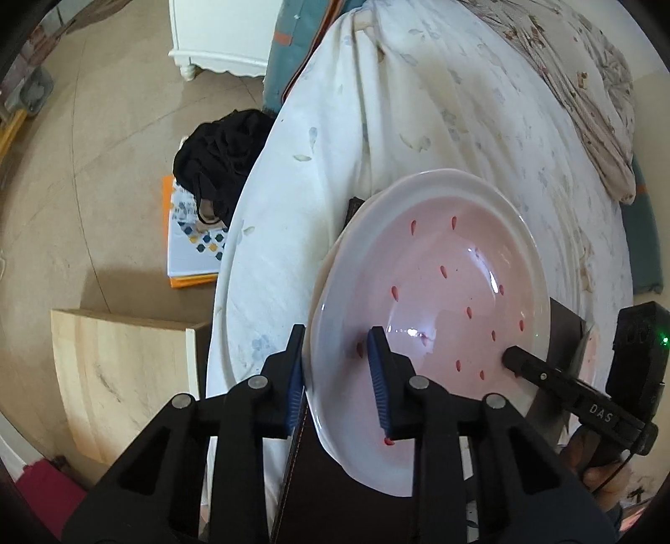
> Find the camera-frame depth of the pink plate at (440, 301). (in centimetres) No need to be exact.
Its depth is about 16cm.
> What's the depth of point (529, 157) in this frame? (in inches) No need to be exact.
Its depth is about 10in.
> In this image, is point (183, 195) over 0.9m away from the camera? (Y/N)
N
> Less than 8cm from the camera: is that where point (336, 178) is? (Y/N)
N
